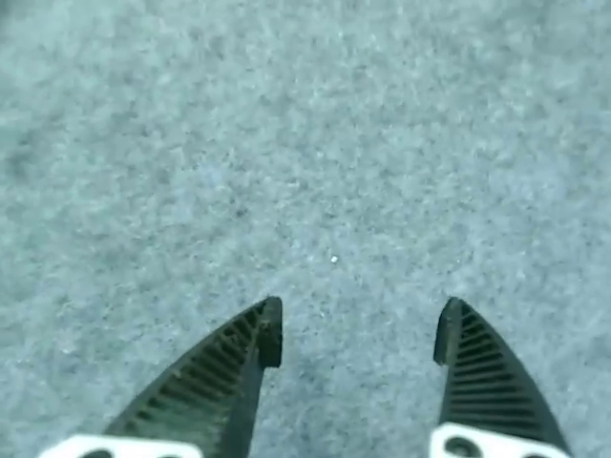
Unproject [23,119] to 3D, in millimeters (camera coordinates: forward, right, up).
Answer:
(129, -88, 33)

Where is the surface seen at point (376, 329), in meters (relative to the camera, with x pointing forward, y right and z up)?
(0.137, 0.019, -0.032)

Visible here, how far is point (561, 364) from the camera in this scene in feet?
0.479

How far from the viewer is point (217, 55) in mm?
140

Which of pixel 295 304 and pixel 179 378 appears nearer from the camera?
pixel 179 378

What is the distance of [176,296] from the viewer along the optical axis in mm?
131

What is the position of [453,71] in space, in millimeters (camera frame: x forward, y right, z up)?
(153, 48, 56)

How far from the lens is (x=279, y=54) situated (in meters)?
0.143

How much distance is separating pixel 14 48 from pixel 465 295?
0.162 m

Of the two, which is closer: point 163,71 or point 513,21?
point 163,71

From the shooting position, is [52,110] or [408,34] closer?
[52,110]

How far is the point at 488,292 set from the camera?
0.145m

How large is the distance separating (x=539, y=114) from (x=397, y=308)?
0.287ft

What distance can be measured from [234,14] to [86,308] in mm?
104

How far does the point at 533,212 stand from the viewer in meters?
0.151

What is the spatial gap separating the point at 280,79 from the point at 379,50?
0.120ft

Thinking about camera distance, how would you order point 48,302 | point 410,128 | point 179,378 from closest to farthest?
1. point 179,378
2. point 48,302
3. point 410,128

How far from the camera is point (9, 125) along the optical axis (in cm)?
12.8

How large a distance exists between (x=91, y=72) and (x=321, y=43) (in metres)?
0.074

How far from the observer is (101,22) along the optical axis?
5.35 inches

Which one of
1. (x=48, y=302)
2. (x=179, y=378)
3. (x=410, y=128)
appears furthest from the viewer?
(x=410, y=128)

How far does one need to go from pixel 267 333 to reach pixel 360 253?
0.143 ft

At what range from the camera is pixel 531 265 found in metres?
0.148
